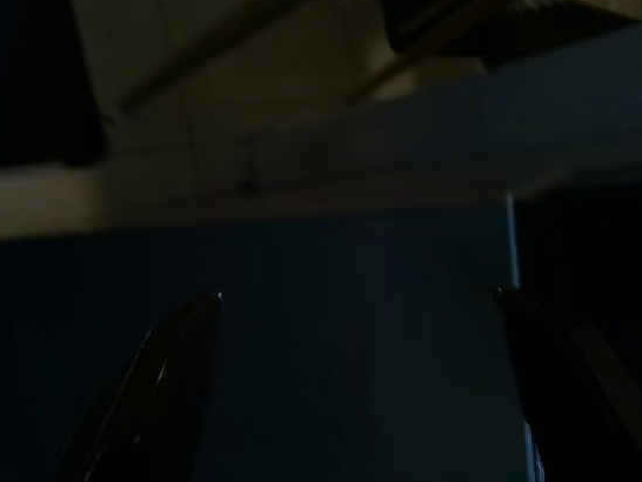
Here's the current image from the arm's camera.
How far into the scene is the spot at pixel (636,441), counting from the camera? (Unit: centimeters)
6.4 centimeters
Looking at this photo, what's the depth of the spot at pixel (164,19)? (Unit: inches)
38.1 inches
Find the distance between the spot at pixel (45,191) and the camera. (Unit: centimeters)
82.2 centimeters
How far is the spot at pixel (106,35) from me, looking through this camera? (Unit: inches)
35.1 inches
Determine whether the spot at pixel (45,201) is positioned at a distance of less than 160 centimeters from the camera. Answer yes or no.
yes
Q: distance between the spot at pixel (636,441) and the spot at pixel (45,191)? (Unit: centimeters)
93.0 centimeters
